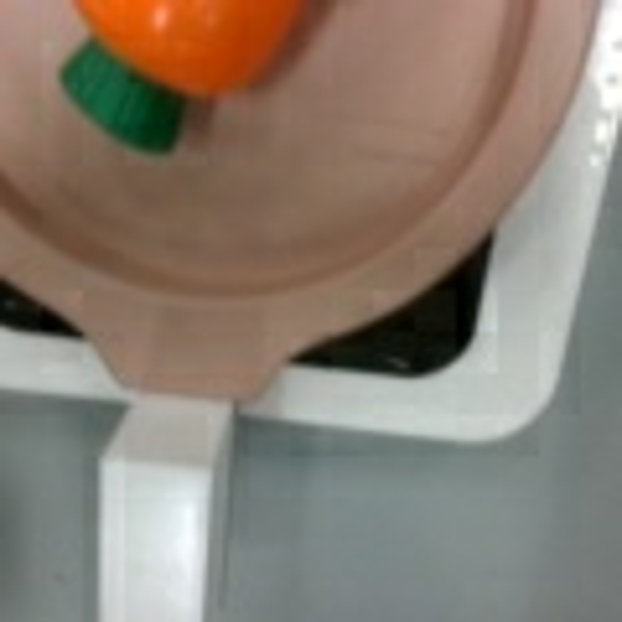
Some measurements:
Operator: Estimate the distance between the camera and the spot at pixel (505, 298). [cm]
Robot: 16.8 cm.
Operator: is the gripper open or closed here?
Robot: can't tell, no gripper visible
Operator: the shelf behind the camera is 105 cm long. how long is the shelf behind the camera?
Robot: it's 105 cm long.
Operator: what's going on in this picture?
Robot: a pinkish-brown toy pan with a white handle sits over a white and black base on a grey surface, with a shiny orange and green object in the pan.
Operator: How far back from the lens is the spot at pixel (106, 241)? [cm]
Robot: 15.4 cm.
